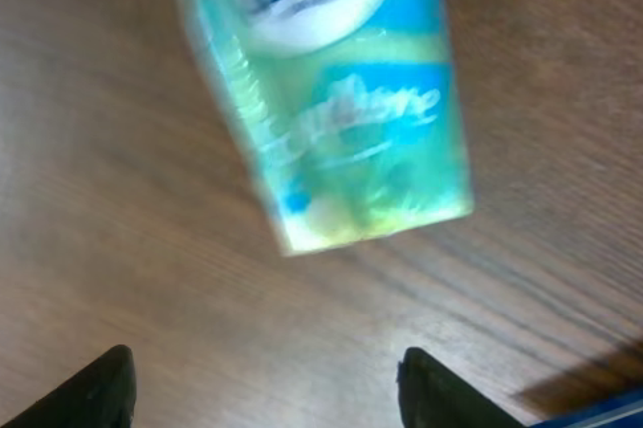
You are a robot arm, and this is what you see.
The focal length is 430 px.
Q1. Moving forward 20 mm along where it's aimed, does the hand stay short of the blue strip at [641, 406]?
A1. yes

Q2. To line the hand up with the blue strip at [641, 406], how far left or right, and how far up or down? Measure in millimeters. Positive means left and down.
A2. (-140, 61)

